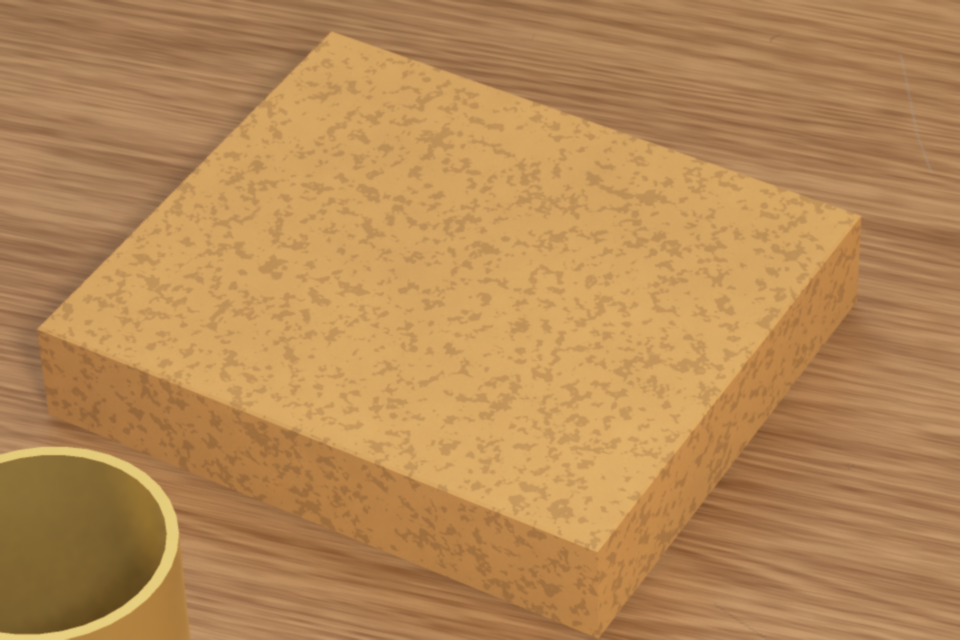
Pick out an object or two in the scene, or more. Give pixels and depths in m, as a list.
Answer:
- box (456, 327): 1.096 m

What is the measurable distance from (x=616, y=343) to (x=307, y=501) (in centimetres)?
9.8

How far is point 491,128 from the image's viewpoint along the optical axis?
1.162 m

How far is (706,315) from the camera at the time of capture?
1097mm

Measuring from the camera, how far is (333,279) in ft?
3.650

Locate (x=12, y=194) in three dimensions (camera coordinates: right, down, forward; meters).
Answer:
(-0.145, -0.039, 1.199)

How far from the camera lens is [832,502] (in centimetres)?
109.0

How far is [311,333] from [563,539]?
0.108 metres

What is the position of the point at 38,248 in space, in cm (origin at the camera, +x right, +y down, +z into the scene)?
(-13.5, -2.2, 118.0)

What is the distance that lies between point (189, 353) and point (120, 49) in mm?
191

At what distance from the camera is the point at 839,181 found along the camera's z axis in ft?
3.916

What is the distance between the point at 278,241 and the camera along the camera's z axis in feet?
3.693

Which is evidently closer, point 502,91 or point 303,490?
point 303,490

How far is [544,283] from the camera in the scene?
110.9 cm

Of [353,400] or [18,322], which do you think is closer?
[353,400]

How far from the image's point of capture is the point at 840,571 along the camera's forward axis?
106.9cm

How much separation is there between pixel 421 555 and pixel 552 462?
48mm

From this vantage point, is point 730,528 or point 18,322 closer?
point 730,528
